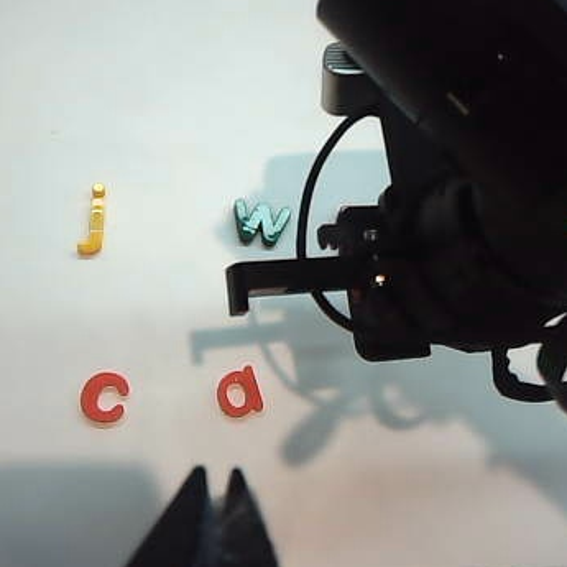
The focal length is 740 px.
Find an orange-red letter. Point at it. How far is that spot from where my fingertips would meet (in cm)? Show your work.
Where the fingertips would meet: at (215, 496), depth ≈ 9.5 cm
Orange-red letter: at (244, 377), depth ≈ 38.3 cm
Forward = object depth − fingertip depth = 38.3 − 9.5 = 28.8 cm
Right of the fingertips ≈ -1.4 cm
Down from the fingertips ≈ 5.4 cm
Total distance = √(forward² + right² + down²) = √(28.8² + (-1.4)² + 5.4²) = 29.3 cm
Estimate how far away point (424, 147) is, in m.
0.258
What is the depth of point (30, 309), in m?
0.386
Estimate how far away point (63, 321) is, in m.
0.385
